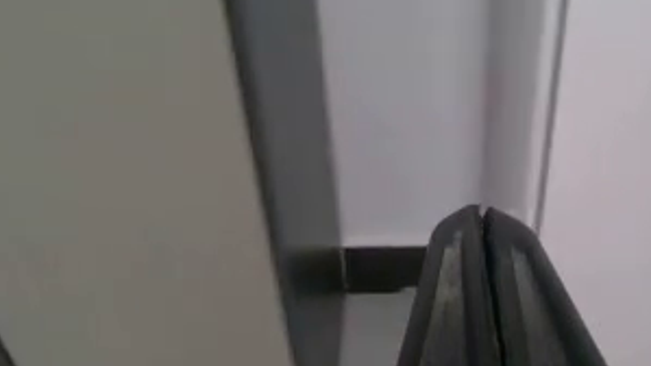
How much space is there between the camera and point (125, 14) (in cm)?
40.1

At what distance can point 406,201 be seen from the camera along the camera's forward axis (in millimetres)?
751

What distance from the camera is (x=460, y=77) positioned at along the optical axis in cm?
66.7

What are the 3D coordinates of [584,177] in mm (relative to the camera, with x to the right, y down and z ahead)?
(157, -4, 419)

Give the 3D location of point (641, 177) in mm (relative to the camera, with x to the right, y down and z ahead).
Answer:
(191, -4, 413)

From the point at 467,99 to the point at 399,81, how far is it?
2.61 inches

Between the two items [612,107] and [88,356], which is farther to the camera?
[88,356]

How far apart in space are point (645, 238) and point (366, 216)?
0.364 metres

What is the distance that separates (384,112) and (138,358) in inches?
12.44

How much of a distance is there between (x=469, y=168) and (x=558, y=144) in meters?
0.313

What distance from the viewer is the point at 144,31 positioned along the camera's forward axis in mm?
405

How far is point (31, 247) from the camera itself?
1.651ft

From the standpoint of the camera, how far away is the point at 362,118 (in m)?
0.701

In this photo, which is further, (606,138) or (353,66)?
(353,66)

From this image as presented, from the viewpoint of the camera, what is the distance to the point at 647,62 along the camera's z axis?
1.223 feet

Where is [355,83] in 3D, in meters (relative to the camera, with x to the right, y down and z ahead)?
(0.031, -0.091, 0.681)

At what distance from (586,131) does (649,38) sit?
6.2 centimetres

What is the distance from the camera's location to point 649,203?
1.390 ft

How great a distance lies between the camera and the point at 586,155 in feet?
1.348

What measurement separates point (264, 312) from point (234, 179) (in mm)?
116
